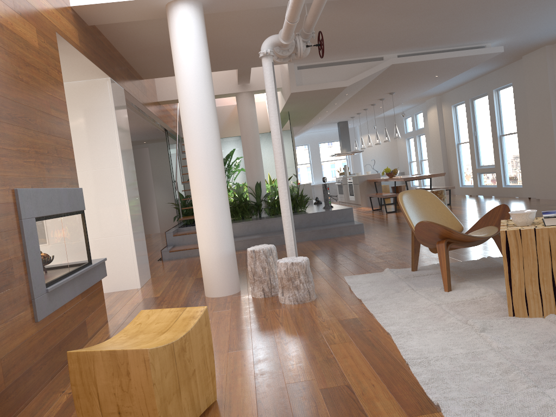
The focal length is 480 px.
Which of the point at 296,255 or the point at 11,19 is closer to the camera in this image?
the point at 11,19

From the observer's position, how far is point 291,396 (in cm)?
215

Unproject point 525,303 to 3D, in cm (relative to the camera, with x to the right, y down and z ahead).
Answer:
(140, 54, 273)

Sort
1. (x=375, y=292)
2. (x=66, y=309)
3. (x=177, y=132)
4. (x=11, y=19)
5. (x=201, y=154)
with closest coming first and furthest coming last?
(x=11, y=19), (x=66, y=309), (x=375, y=292), (x=201, y=154), (x=177, y=132)

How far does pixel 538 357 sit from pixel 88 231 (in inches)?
173

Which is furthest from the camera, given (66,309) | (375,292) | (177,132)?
(177,132)

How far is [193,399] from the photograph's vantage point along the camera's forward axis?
78.2 inches

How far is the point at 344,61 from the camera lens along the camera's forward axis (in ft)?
24.7

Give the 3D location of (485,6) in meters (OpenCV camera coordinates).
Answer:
(2.47, -2.40, 5.72)

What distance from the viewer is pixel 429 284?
3.78 meters

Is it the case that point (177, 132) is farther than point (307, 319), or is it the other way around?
point (177, 132)

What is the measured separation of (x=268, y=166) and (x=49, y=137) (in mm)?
9755

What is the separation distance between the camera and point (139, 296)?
4799 mm

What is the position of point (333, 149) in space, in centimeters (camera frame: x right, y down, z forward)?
(201, -215, 1757)

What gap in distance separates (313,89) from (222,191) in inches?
142

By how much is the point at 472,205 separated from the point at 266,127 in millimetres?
5625

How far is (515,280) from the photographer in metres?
2.74

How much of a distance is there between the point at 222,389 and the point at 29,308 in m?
1.15

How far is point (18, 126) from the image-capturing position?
2.75 m

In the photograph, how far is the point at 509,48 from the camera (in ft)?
27.0

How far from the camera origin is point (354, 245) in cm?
633

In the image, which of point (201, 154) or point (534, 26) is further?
point (534, 26)

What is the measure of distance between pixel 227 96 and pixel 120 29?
3721mm
